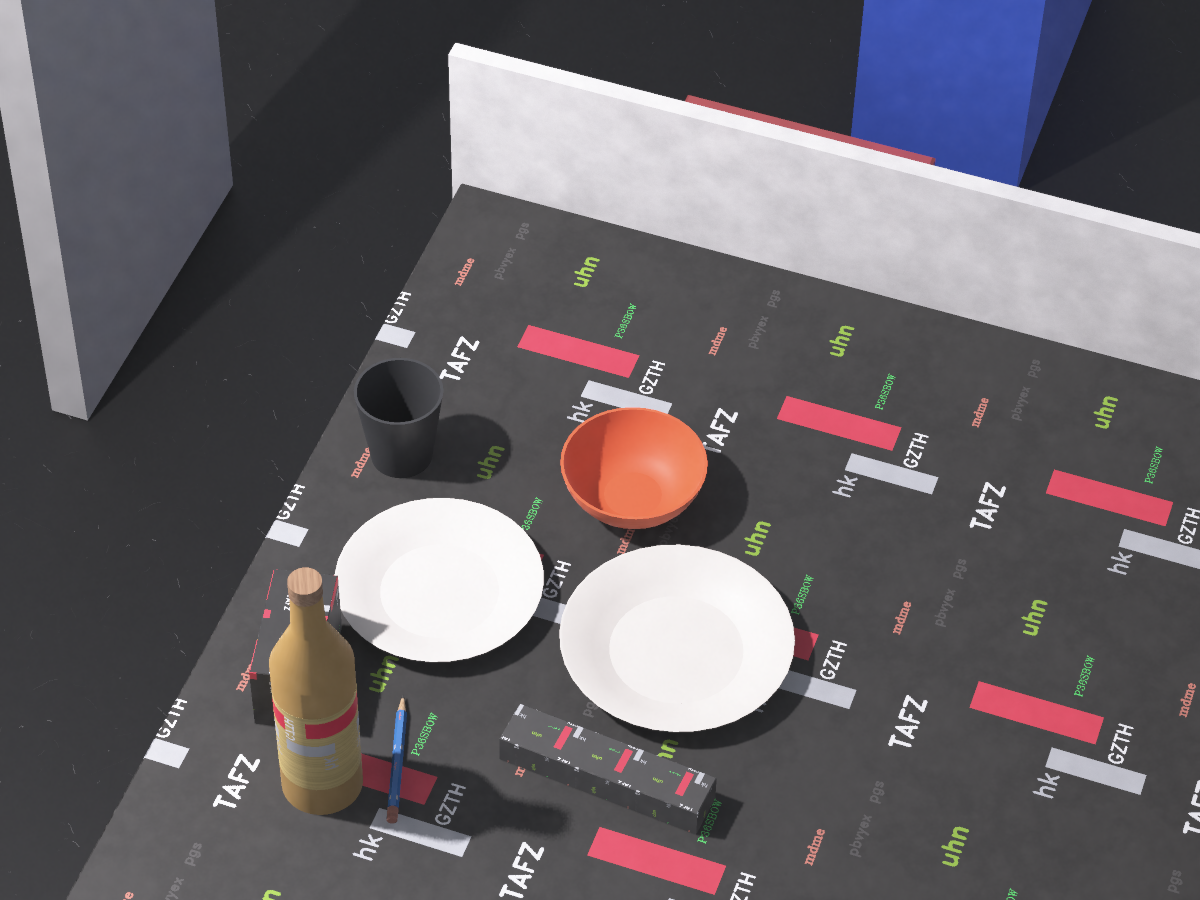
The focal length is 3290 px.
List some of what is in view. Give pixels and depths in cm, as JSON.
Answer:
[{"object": "bottle", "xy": [315, 704], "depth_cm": 291.8}, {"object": "plate", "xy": [677, 638], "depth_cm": 318.3}]

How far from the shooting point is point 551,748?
305.9 centimetres

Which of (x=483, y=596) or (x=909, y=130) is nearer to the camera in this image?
(x=483, y=596)

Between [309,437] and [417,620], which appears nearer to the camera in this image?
[417,620]

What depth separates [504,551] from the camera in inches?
127.60

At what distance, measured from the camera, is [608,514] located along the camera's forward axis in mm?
3219

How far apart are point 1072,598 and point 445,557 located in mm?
618

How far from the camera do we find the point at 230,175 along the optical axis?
15.892 feet

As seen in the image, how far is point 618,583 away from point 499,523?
0.137 metres

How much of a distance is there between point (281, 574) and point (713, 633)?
42.1cm

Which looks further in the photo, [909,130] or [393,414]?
[909,130]

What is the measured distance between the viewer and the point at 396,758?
121.25 inches

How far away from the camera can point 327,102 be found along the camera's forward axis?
4.989m

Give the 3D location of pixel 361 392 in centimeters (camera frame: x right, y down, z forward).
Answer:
(-23.8, -5.7, 328.0)

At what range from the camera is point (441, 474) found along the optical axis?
3320mm

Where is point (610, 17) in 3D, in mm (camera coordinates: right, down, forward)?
(16, -674, 5122)

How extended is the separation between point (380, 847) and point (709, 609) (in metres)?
0.415

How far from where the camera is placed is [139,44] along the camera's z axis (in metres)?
4.372
